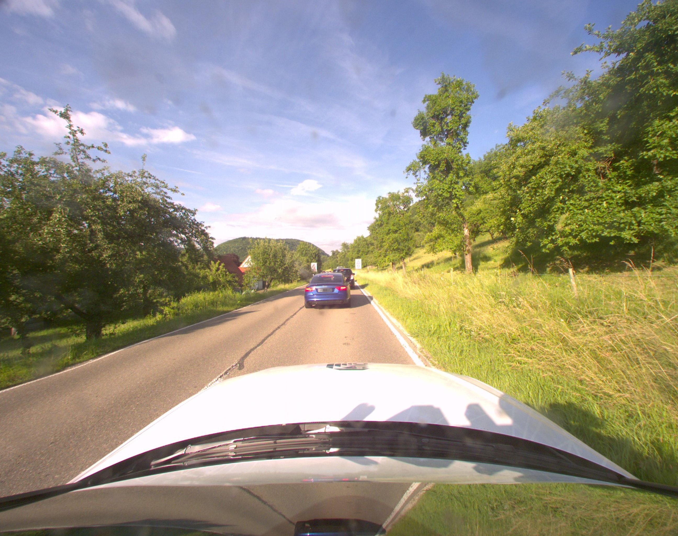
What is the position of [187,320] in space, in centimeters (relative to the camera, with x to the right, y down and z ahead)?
(-512, 176, 832)

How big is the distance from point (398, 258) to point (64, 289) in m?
21.9

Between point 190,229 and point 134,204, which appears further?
point 190,229

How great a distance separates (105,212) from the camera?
8718mm

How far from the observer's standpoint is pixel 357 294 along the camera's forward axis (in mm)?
15237

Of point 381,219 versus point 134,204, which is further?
point 381,219

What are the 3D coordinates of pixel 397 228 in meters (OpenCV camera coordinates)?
(5.39, -3.76, 25.21)

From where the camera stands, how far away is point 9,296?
726 cm

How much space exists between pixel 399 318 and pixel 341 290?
2.58 meters

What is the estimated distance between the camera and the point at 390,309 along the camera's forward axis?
8.81 m

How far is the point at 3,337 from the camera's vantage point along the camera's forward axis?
23.1ft

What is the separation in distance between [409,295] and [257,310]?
6289mm

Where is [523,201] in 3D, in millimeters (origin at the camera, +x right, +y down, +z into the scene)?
(5255, -1875, 7439)

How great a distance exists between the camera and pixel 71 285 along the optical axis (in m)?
8.84

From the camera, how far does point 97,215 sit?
8.24 m

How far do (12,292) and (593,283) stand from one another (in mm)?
16324

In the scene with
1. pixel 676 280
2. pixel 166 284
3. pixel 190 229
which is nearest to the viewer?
pixel 676 280

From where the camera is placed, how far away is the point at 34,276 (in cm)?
775

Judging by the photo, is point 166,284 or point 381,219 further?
point 381,219

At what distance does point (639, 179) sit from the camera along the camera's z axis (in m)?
6.80

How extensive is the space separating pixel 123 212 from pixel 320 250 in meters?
54.1

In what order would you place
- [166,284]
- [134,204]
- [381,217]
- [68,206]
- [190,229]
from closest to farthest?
[68,206]
[134,204]
[190,229]
[166,284]
[381,217]

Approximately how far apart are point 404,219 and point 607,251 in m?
15.8
